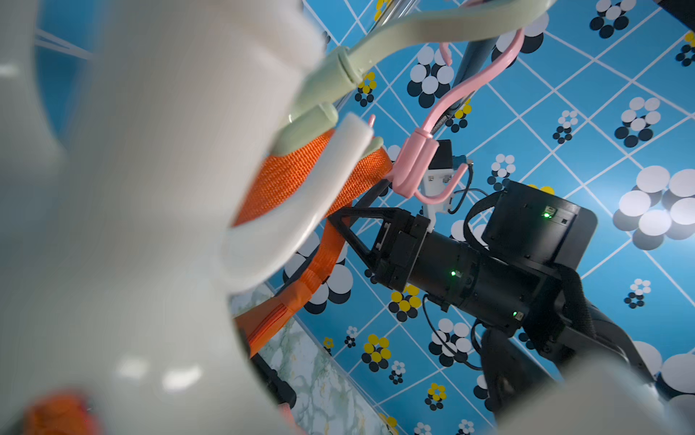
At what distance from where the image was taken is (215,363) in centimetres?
7.6

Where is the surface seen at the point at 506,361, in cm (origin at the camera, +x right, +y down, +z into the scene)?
(4.8, 4.7, 7.9)

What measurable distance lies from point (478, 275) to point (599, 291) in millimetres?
485

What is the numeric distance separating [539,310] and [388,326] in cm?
50.0

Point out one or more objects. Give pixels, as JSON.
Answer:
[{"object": "pink hook", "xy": [417, 166]}]

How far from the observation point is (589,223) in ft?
0.63

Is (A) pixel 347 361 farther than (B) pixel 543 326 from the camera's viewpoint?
Yes

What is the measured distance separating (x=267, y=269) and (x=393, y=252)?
5.88 inches

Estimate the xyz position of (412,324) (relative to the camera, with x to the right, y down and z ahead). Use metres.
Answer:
(0.139, 0.292, 0.635)

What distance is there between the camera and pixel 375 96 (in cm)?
59.2

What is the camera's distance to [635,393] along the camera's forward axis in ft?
0.20

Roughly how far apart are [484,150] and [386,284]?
1.431 feet

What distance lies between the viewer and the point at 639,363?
19.3 cm

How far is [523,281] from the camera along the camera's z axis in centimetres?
21.7

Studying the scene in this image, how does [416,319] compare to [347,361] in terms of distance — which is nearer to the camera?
[416,319]

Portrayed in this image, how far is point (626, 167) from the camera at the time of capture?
45.5cm

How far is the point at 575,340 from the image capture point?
18.6 centimetres

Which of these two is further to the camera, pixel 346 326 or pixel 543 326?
pixel 346 326
